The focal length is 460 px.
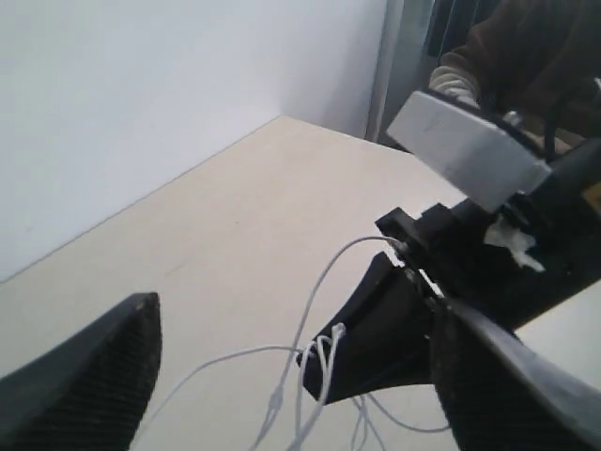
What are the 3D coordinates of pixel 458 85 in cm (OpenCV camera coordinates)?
(37.6, -27.8, 109.2)

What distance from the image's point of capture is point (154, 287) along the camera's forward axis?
538 mm

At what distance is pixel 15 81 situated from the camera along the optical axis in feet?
1.496

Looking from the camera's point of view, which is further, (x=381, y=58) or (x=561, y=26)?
(x=381, y=58)

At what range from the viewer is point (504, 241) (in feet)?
0.677

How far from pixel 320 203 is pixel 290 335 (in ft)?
0.851

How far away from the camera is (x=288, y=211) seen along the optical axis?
68.0 centimetres

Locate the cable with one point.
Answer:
[320,282]

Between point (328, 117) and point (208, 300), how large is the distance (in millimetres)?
744

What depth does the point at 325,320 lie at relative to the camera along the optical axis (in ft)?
1.669

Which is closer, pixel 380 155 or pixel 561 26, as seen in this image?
pixel 380 155

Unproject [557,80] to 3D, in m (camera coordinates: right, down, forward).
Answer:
(0.557, -0.267, 1.006)

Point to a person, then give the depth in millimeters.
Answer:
(526, 48), 1037 millimeters

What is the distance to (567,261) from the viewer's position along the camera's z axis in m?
0.199

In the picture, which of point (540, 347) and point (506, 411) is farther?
point (540, 347)

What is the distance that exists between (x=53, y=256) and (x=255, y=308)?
0.863ft

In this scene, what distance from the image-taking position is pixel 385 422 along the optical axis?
0.417 meters

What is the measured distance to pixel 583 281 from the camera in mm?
200

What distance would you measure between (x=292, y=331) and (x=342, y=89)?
818mm
